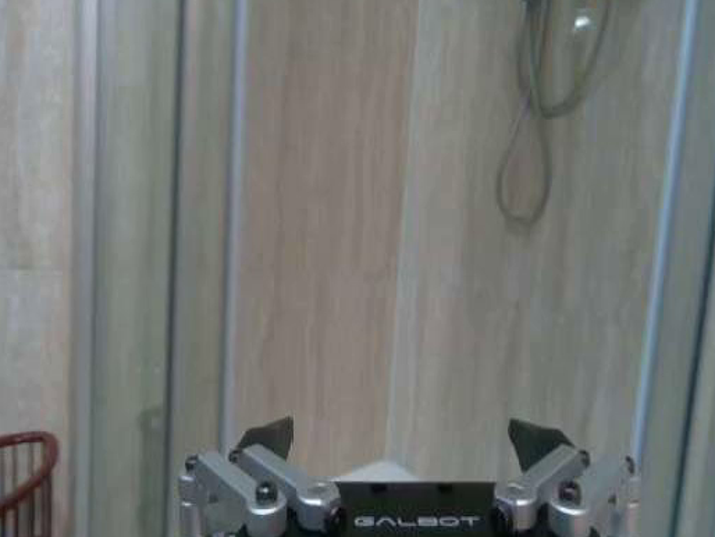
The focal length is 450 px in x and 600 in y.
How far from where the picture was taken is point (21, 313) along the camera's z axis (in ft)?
2.619

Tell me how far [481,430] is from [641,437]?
36.1cm

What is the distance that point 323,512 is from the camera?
5.00 inches

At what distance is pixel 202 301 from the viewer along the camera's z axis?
1.737 ft

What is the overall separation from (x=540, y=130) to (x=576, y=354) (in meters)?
0.388

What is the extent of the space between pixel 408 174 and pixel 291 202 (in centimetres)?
36.9

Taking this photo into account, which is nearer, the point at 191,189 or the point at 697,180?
the point at 191,189

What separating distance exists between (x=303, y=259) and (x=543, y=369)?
0.613 m

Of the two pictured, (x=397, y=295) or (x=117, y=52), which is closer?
(x=117, y=52)

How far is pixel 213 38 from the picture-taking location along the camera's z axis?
1.704 feet

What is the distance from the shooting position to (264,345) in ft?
3.667

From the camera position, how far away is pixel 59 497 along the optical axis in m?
0.837

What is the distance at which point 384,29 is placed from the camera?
4.132 ft

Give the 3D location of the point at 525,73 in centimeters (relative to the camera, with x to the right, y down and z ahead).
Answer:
(39.8, -34.7, 106.0)

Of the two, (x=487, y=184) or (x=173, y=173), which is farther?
(x=487, y=184)

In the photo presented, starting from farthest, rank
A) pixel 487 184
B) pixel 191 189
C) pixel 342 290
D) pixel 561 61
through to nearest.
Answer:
pixel 342 290, pixel 487 184, pixel 561 61, pixel 191 189

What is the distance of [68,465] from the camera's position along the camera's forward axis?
839 mm

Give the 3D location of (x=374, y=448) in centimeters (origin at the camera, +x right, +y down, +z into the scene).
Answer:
(5.5, 41.0, 137.1)

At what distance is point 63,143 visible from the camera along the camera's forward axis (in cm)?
80.9

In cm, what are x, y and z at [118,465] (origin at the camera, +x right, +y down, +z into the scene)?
(-36.4, 22.6, 70.4)

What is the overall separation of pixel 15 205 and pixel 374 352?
898mm

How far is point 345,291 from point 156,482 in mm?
756

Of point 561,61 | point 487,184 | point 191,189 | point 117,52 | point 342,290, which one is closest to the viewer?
point 191,189
